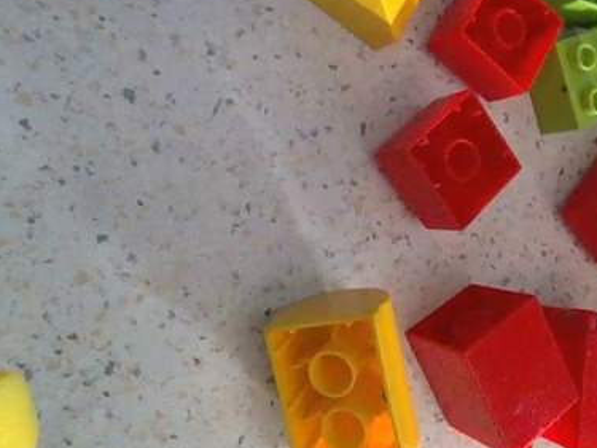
If you nudge a selection box from the red lego near [449, 160] to the yellow-orange lego near [333, 343] on this image using arrow keys, do you press right or left? Answer in JSON. -> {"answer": "left"}
Two claims: the red lego near [449, 160] is to the left of the yellow-orange lego near [333, 343], or the red lego near [449, 160] is to the right of the yellow-orange lego near [333, 343], from the camera's view. Which direction appears in the true claim: right or left? Answer in JSON. -> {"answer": "right"}
